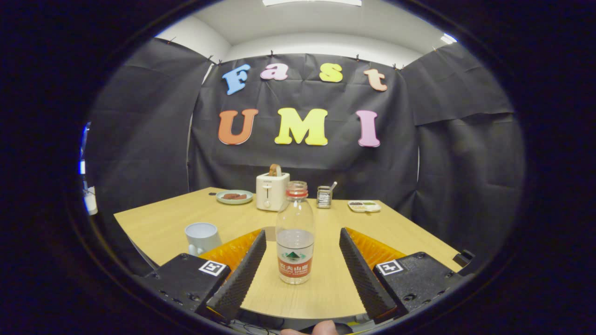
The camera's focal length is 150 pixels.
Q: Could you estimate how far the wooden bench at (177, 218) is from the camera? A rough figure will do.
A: about 41 cm
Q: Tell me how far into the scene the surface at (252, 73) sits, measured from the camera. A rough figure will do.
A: about 105 cm
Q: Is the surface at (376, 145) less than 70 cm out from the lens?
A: no
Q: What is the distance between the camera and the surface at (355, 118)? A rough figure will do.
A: about 95 cm
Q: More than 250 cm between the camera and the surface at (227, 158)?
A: no
